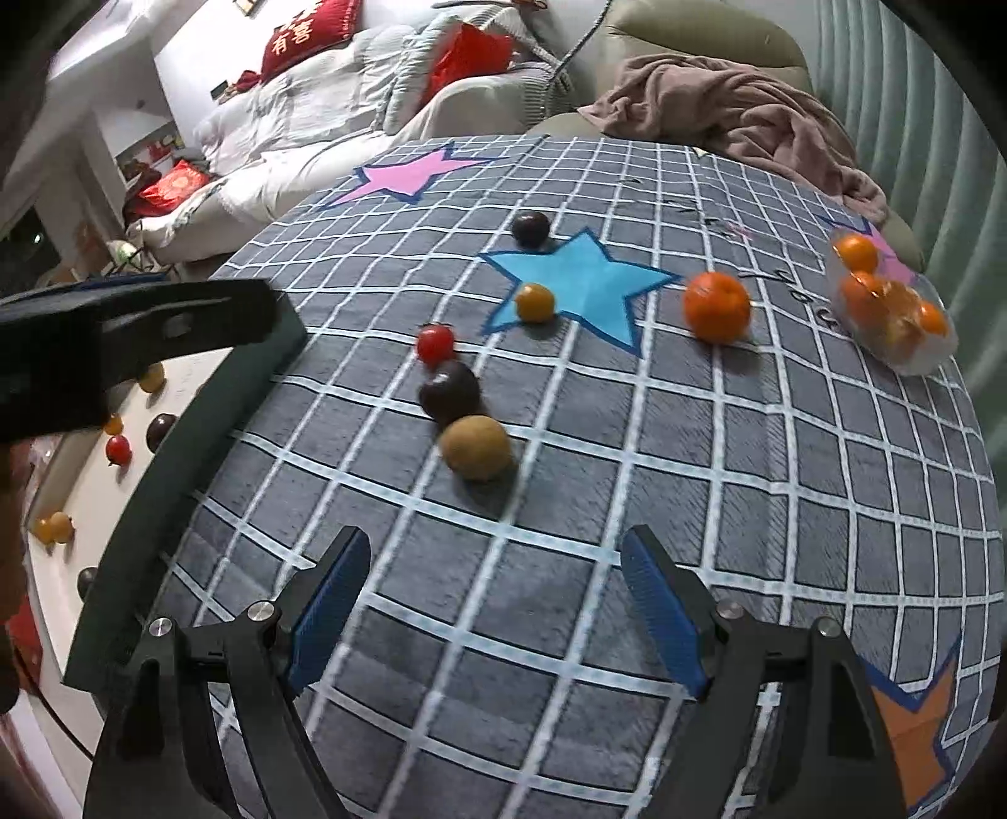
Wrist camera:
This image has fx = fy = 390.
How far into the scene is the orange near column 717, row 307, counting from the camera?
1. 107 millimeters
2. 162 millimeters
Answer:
2
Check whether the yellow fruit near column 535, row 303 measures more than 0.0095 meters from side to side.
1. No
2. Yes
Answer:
2
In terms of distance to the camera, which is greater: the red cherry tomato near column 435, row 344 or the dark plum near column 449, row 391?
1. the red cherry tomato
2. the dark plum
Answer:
1
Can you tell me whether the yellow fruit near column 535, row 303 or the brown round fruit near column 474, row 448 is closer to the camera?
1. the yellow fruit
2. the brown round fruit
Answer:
2
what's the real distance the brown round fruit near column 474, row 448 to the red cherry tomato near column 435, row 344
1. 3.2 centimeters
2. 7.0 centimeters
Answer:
2
